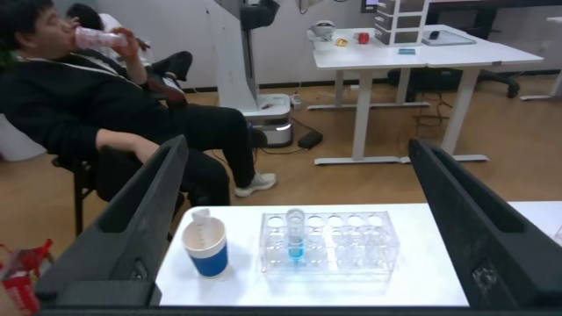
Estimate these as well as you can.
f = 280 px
Suppose the image were accidentally flipped horizontally. Would the blue-and-white paper cup then show up to the right or left of the blue-liquid tube? right
If the picture were rotated 90 degrees clockwise, would the blue-liquid tube appear below or above the blue-and-white paper cup? below
